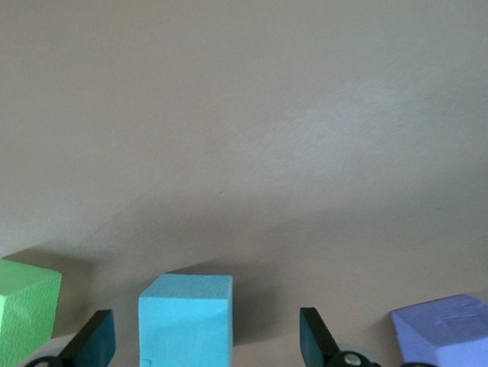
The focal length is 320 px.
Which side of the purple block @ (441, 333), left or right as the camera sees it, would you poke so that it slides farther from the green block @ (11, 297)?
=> Left.
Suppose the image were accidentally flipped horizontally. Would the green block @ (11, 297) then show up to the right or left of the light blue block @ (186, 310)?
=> Right.
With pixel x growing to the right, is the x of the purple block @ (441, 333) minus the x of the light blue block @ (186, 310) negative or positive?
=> Positive.
